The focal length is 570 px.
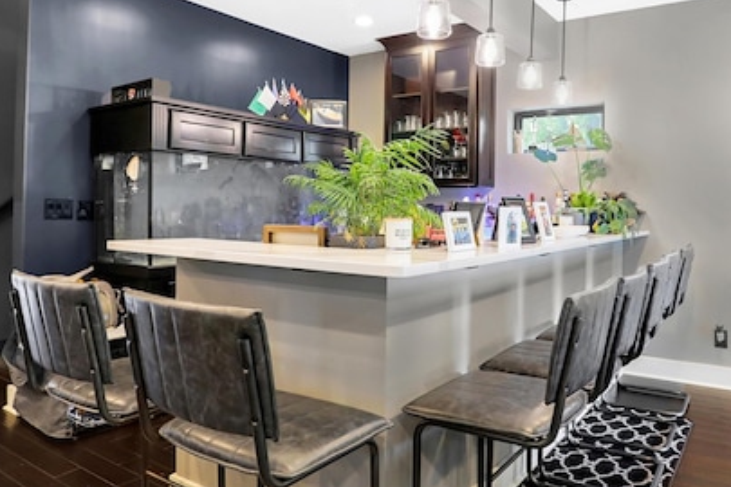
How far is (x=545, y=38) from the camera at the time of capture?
437cm

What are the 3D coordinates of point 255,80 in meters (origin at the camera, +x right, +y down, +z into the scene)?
(-0.98, -1.47, 5.09)

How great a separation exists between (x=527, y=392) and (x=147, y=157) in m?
2.85

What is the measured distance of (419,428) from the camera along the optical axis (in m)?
1.80

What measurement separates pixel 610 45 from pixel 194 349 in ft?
13.6

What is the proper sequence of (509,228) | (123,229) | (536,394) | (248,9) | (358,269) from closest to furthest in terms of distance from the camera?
(358,269), (536,394), (509,228), (123,229), (248,9)

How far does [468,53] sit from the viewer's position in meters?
4.91

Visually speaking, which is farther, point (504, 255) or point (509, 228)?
point (509, 228)

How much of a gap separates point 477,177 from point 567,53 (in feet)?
4.12

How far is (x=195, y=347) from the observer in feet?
4.80

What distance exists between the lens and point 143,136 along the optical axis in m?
3.65

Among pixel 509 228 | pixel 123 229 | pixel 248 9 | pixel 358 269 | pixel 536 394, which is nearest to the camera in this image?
pixel 358 269

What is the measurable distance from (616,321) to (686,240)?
8.63 feet

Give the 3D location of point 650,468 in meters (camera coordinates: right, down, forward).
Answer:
(1.34, 1.05, 2.70)

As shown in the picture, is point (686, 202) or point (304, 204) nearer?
point (686, 202)

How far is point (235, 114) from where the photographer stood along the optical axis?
4.23 meters

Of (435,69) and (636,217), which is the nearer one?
(636,217)

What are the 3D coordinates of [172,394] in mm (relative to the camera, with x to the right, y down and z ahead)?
(-508, 394, 1575)

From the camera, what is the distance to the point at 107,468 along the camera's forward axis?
2808mm

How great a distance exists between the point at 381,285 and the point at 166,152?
8.28 ft

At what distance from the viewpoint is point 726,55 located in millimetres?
3896

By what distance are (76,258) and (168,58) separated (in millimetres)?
1640

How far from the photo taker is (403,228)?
6.97ft
